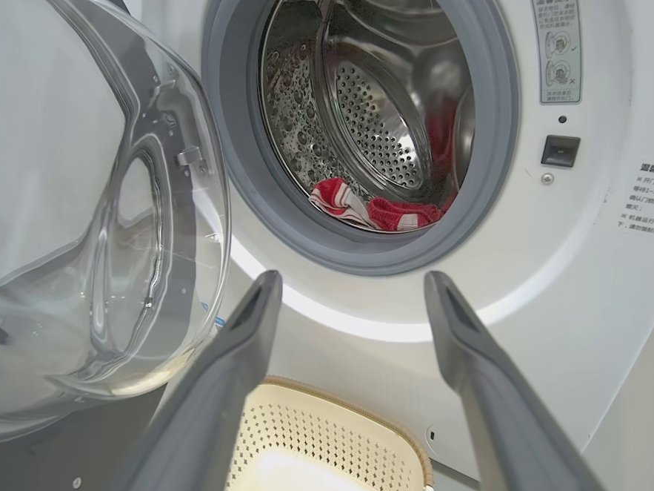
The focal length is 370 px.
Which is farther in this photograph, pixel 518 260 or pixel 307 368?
pixel 307 368

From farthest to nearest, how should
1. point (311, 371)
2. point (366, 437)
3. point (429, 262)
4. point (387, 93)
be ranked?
1. point (387, 93)
2. point (311, 371)
3. point (366, 437)
4. point (429, 262)

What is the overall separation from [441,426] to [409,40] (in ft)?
1.825

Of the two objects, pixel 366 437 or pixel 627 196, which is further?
pixel 366 437

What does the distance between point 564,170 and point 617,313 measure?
0.114m

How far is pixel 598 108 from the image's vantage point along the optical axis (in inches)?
8.64

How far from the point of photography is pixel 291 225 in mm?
429

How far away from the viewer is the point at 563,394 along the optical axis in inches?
12.45

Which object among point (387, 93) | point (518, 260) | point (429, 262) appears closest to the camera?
point (518, 260)

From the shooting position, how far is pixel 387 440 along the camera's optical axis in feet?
1.359

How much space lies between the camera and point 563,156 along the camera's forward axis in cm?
24.2

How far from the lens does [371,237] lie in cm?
43.3

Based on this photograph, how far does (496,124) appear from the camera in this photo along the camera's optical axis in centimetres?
25.1

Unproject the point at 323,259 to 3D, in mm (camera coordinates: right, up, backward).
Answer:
(-5, -16, -418)

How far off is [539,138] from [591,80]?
0.146ft

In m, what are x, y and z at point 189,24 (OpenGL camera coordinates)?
(-0.134, 0.217, -0.355)

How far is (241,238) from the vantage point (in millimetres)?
475

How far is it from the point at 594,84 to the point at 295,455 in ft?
1.766

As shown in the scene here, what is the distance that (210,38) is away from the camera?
13.71 inches

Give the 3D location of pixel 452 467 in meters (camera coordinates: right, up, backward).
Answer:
(0.164, -0.291, -0.464)

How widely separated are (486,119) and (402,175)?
0.456 meters

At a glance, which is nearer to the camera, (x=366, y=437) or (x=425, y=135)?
(x=366, y=437)

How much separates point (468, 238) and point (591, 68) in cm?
14.8
